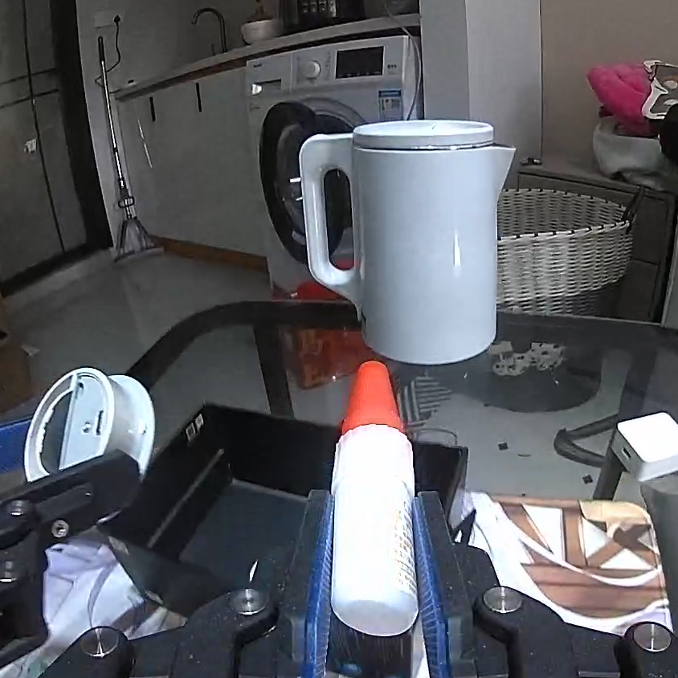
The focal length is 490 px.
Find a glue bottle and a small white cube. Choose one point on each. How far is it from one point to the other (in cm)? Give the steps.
Glue bottle: at (373, 483), depth ≈ 11.7 cm
Small white cube: at (650, 447), depth ≈ 32.8 cm
Difference in the image plane ≈ 21.1 cm
Depth difference = 32.8 - 11.7 = 21.1 cm
Distance = √(difference in the image plane² + depth difference²) = √(21.1² + 21.1²) = 29.8 cm
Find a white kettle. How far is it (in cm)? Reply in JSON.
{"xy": [426, 182], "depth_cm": 39.0}
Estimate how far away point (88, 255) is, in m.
2.192
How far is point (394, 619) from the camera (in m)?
0.098
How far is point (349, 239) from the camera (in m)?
1.323
